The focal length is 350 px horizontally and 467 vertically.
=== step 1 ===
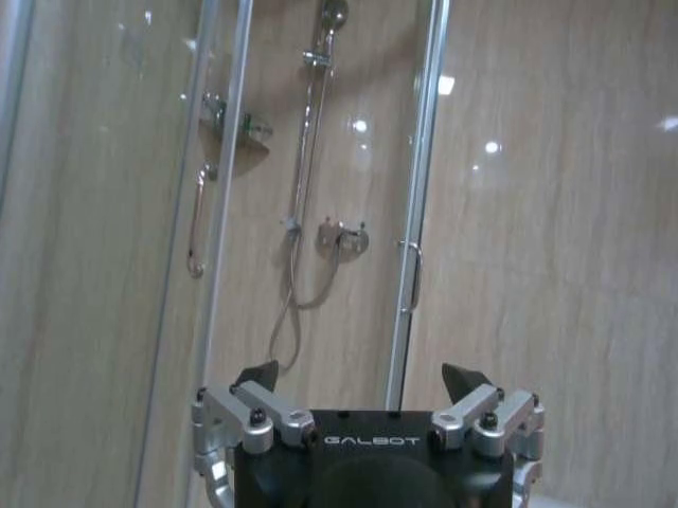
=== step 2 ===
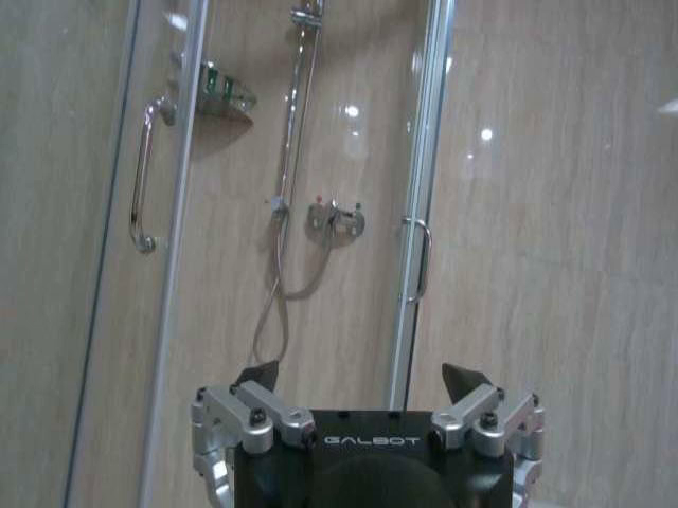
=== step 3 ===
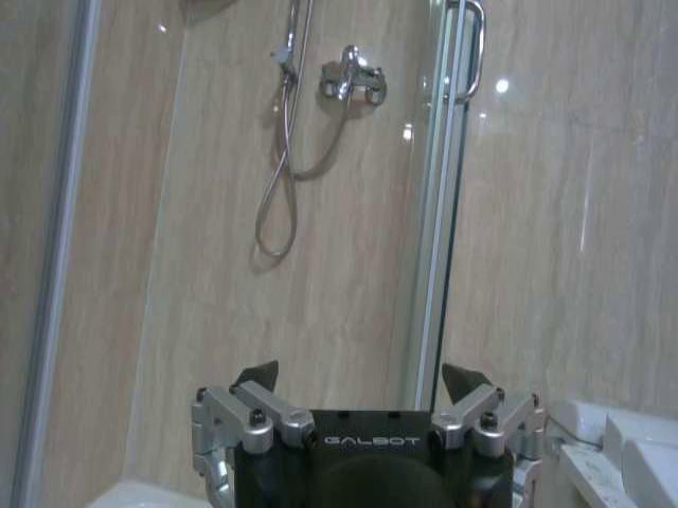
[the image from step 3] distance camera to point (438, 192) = 61 cm
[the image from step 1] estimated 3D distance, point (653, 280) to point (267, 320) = 143 cm
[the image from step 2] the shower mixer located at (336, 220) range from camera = 118 cm
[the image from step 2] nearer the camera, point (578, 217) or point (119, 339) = point (119, 339)
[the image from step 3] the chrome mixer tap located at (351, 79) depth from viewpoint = 98 cm
